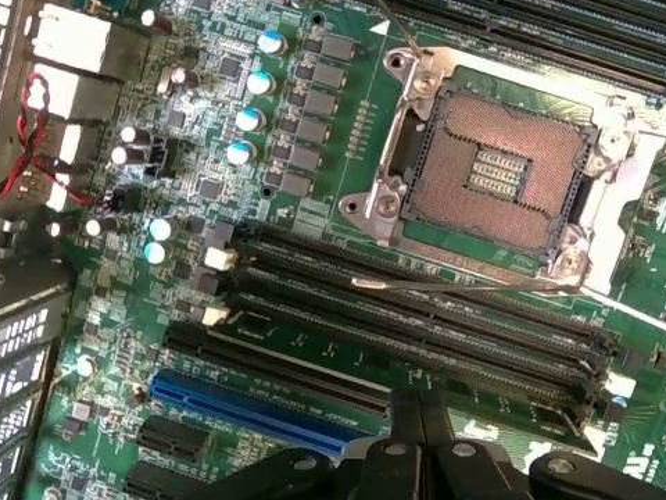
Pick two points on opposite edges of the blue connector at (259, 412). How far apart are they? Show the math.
Real size ~ 1.2 cm
Edge pixels: (253, 430), (264, 399)
Size in pixels = sqrt((264 - 253)**2 + (430 - 399)**2) = 33 px
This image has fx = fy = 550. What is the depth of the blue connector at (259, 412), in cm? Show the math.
Distance from the camera = focal length * real size / size in pixels = 550 * 1.2 / 33 = 20.0 cm
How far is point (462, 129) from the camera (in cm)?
20.1
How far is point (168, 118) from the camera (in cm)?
20.7
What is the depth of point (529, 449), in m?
0.208
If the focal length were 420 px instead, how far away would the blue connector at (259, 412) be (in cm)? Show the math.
Distance from the camera = focal length * real size / size in pixels = 420 * 1.2 / 33 = 15.3 cm
